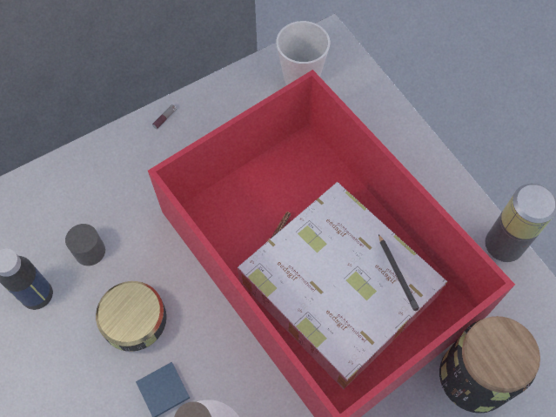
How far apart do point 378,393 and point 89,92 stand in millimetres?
931

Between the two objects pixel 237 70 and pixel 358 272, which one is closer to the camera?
pixel 358 272

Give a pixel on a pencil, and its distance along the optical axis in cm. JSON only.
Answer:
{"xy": [398, 274], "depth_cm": 84.5}

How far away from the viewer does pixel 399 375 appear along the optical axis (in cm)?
75.0

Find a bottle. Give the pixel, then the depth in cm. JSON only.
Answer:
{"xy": [22, 279], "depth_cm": 83.0}

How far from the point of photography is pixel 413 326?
89.4 cm

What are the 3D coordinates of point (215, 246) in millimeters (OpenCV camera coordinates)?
(-85, 52, 944)

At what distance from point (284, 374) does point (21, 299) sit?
34.3cm

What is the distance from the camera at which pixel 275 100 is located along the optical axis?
0.914 metres

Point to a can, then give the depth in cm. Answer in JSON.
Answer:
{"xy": [130, 316], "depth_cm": 86.8}

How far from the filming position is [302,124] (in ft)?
3.338

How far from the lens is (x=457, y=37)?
1.975m

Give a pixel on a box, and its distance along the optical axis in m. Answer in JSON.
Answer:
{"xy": [339, 283], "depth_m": 0.863}

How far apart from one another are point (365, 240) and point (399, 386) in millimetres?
186

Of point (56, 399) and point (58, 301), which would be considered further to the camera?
point (58, 301)

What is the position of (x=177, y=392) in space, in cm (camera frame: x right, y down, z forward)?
(-12.4, 22.6, 85.3)

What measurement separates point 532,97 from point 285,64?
1.120 metres

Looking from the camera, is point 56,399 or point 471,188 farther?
point 471,188

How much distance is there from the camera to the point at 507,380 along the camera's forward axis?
0.743m

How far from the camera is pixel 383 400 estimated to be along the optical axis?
0.856m

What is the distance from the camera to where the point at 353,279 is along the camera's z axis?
86.5cm
